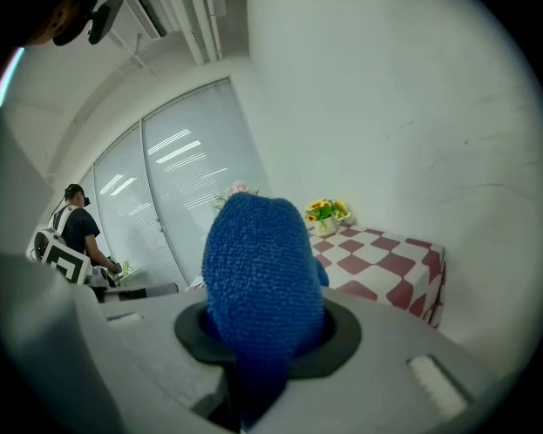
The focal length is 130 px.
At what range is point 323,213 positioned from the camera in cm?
54.4

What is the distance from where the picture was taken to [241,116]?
99.9 centimetres

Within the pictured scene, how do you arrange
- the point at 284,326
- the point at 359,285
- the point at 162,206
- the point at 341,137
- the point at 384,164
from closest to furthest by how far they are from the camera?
the point at 284,326, the point at 359,285, the point at 384,164, the point at 341,137, the point at 162,206

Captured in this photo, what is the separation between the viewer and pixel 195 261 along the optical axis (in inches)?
43.12

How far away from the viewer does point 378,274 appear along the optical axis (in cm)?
23.9

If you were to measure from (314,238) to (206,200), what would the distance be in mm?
922

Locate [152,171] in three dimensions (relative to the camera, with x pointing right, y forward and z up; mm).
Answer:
(-1156, 971, 442)

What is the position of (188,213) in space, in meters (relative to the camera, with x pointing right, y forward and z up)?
(-0.733, 1.050, 0.034)

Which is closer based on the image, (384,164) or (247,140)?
(384,164)

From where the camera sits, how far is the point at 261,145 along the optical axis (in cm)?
102.1

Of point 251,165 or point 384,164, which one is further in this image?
point 251,165

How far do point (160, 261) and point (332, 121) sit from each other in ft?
5.58

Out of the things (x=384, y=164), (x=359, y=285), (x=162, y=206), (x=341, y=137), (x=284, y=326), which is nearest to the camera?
(x=284, y=326)

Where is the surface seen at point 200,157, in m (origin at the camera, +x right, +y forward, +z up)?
(-0.618, 1.009, 0.523)

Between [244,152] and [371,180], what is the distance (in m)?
0.97

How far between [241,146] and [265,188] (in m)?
0.42

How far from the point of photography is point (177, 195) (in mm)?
1023

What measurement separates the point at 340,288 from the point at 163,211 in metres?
1.41

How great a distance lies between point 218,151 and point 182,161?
349mm

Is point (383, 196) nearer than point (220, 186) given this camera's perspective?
Yes

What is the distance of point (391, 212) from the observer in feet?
1.10

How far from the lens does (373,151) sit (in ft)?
1.05

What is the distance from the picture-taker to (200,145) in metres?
1.00
